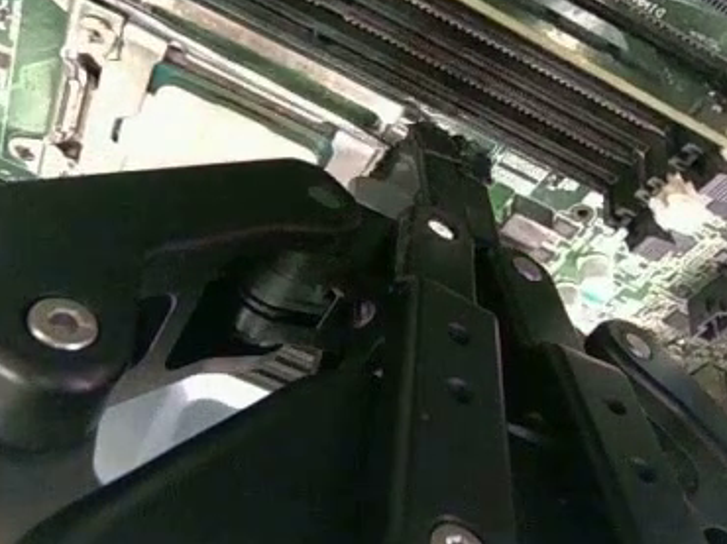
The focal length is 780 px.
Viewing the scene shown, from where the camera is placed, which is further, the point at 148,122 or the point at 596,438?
the point at 148,122

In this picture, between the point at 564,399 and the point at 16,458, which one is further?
the point at 564,399

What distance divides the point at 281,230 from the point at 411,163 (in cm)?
5.3

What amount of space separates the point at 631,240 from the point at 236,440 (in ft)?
0.36

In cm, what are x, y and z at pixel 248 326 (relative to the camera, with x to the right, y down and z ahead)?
(-1.6, 0.7, 10.8)

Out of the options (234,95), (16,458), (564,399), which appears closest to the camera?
(16,458)

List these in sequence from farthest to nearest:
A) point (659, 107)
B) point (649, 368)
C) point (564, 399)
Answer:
point (659, 107), point (649, 368), point (564, 399)

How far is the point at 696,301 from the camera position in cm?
18.9

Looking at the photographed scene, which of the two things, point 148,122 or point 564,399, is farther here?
point 148,122

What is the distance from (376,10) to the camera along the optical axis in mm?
148

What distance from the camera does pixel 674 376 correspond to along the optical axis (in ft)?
0.38

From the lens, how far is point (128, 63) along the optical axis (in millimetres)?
164

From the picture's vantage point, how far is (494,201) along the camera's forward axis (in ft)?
0.60

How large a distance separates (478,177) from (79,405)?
11.3 centimetres

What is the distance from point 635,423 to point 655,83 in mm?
78

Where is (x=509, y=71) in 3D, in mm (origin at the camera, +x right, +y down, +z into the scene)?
(29, -40, 151)

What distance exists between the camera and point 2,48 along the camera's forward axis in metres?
0.18

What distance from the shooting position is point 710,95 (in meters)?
0.14

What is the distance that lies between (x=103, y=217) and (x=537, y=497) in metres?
0.06

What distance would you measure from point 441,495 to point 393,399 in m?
0.01

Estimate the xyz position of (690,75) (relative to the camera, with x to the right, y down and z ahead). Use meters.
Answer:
(0.062, -0.037, 0.144)

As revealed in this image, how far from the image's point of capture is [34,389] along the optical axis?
0.216 feet

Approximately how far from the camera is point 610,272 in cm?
18.5
